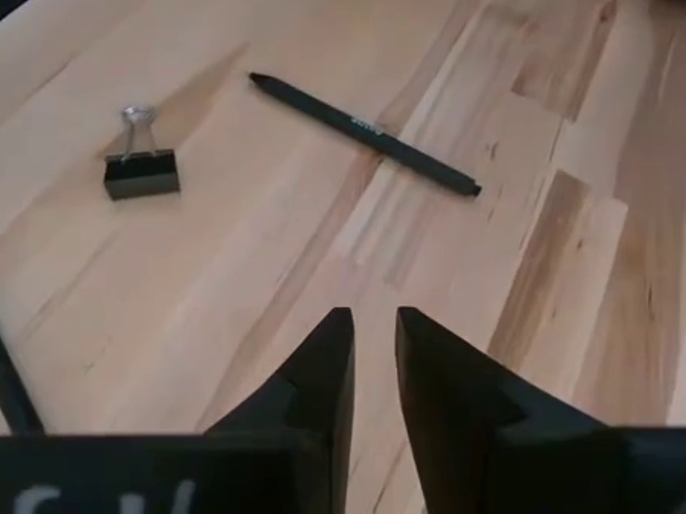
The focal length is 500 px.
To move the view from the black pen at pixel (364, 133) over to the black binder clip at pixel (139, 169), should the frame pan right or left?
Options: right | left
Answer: left
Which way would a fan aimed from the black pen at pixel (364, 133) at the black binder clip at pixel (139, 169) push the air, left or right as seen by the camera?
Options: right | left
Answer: left
